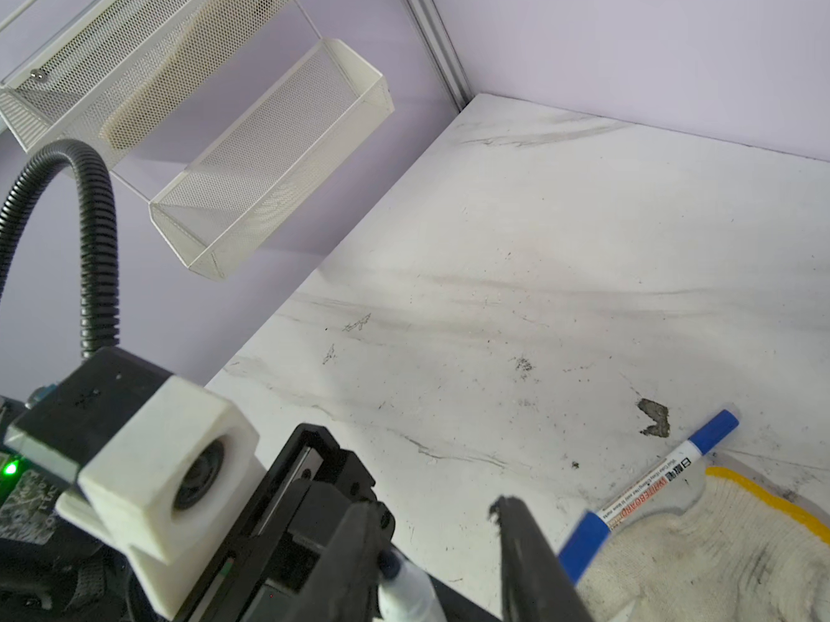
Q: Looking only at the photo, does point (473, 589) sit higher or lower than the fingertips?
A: In the photo, point (473, 589) appears lower than the fingertips.
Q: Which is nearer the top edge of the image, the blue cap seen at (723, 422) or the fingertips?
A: The blue cap seen at (723, 422) is nearer the top of the image than the fingertips.
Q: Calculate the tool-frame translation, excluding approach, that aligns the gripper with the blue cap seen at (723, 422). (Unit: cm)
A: It's 21.4 cm right and 13.4 cm down in the gripper's frame.
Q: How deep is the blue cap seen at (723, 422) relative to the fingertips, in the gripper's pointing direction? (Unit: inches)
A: 6.5 in ahead.
